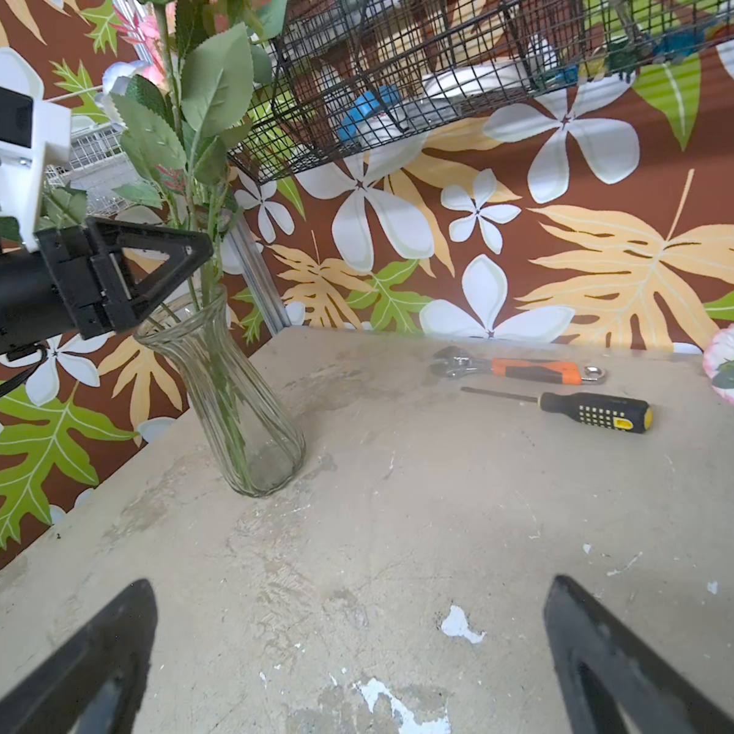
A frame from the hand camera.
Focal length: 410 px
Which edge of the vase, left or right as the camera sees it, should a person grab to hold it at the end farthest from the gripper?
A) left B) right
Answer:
A)
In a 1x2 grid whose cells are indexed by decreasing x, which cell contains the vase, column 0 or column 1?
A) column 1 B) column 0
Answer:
A)
